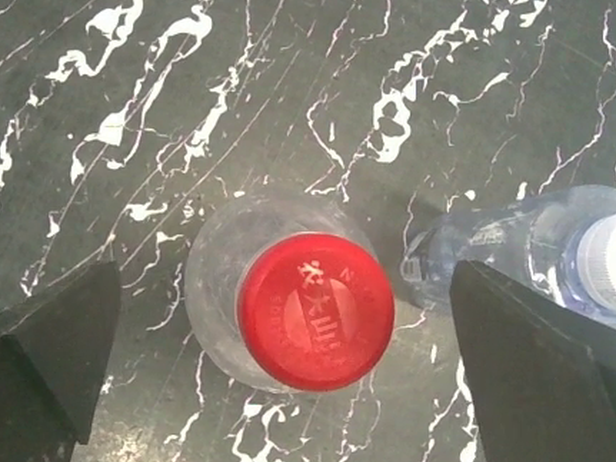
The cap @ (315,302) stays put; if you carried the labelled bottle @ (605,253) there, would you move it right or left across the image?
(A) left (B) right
A
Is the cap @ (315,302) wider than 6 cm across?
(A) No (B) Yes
A
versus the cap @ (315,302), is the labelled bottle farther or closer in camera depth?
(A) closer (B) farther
B
